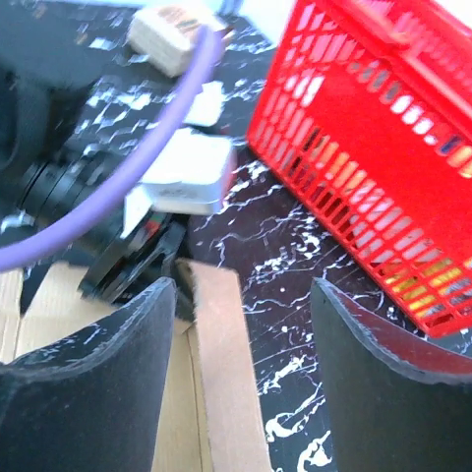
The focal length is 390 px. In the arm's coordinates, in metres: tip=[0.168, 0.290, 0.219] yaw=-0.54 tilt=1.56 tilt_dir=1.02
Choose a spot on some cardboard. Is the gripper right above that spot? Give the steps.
Cardboard: pixel (210, 432)
Going straight down, the gripper lands at: (136, 422)
Gap right in the image ≈ 0.028 m
Gap up in the image ≈ -0.024 m
Image right, in the arm's axes = (cos(yaw), sin(yaw)) = (cos(-0.54), sin(-0.54)) = (0.858, -0.514)
Image up, in the arm's axes = (-sin(yaw), cos(yaw)) = (0.514, 0.858)
Move = gap right × image right + gap up × image up = 0.028 × (0.858, -0.514) + (-0.024) × (0.514, 0.858) = (0.012, -0.035) m
New position = tip + move = (0.168, 0.290) + (0.012, -0.035) = (0.180, 0.255) m
Distance to move = √(0.012² + (-0.035)²) = 0.037 m
Lined up (within 0.02 m)? 0.037 ≥ 0.02, so no
